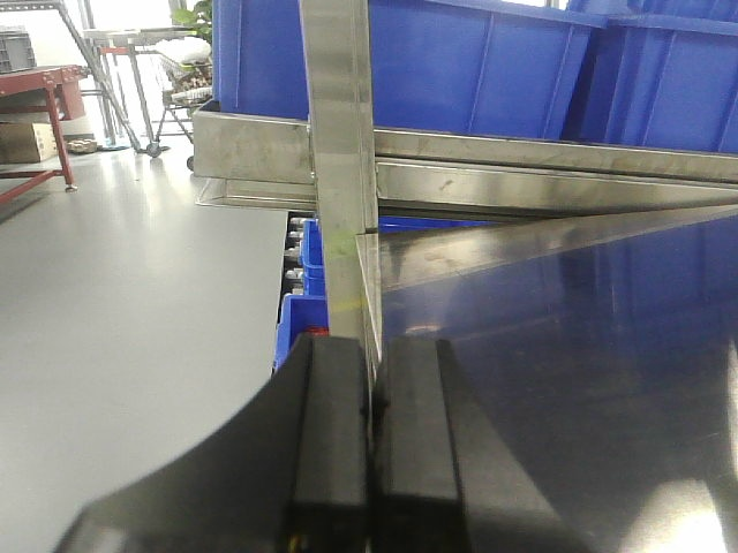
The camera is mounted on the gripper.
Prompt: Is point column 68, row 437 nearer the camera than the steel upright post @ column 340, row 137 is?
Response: no

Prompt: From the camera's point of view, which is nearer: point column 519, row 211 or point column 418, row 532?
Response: point column 418, row 532

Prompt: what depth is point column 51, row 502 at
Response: 121.9 centimeters

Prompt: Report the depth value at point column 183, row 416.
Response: 146.6 centimeters

